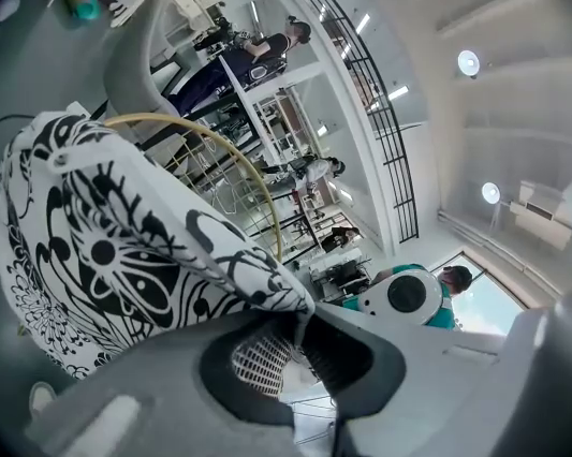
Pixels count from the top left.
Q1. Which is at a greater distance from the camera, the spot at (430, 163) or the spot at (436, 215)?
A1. The spot at (436, 215) lies farther out.

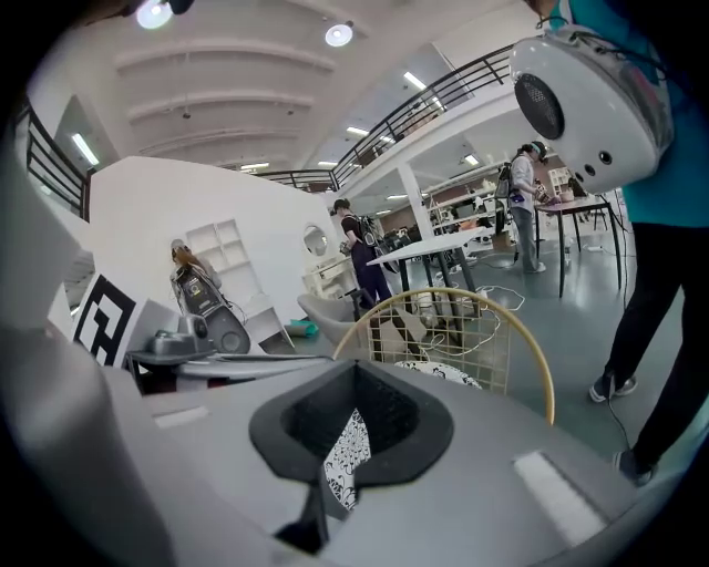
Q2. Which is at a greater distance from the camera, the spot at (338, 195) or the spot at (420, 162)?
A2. The spot at (338, 195) lies farther out.

